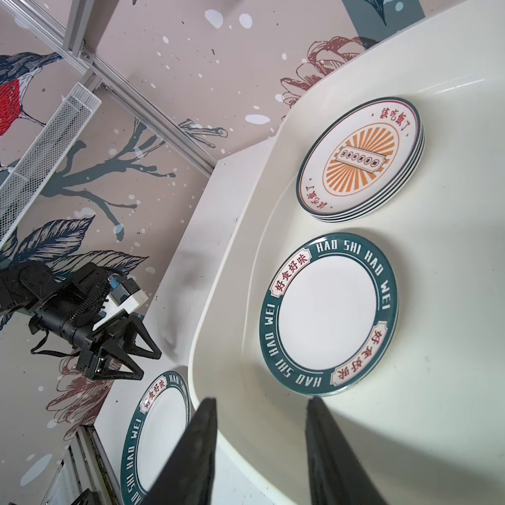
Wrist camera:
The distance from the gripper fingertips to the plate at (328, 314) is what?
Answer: about 25.9 cm
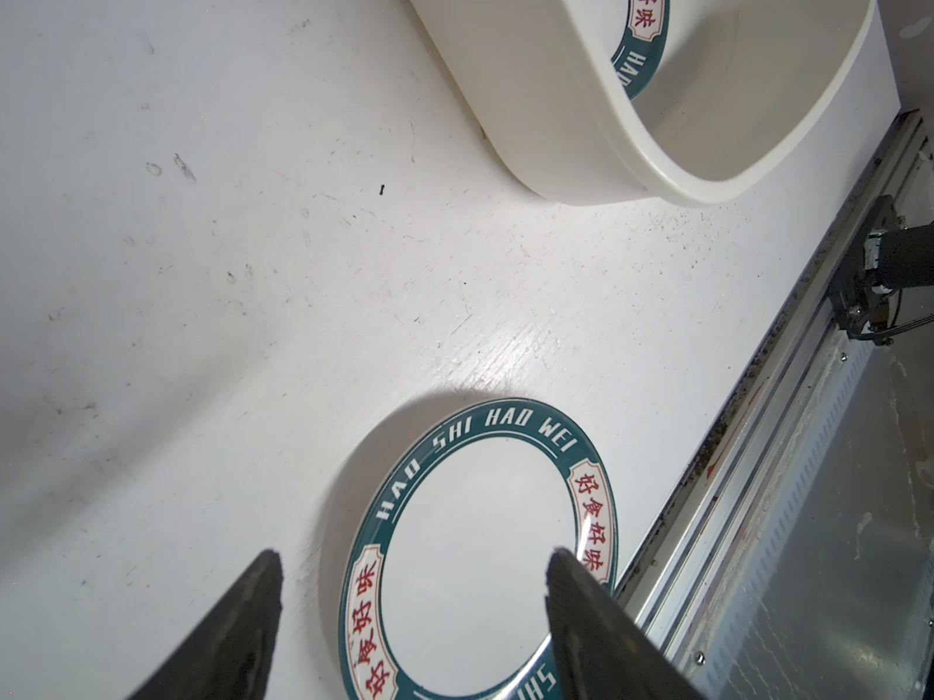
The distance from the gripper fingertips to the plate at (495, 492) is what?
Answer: about 14.3 cm
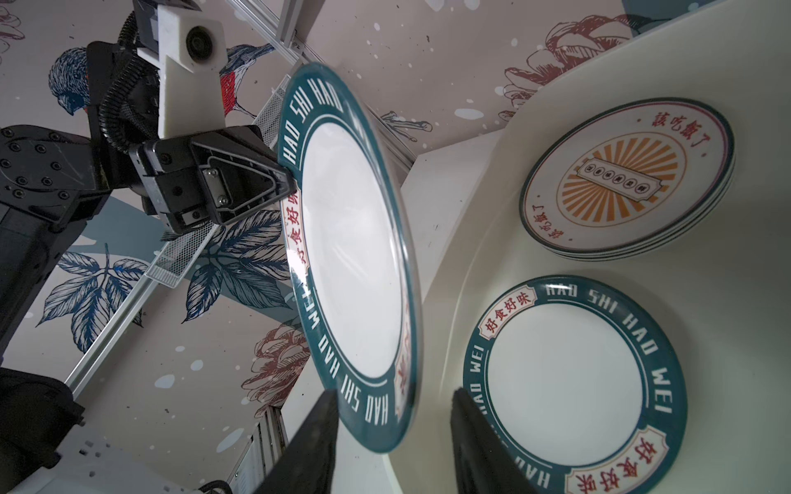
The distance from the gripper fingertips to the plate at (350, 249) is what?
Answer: about 8.5 cm
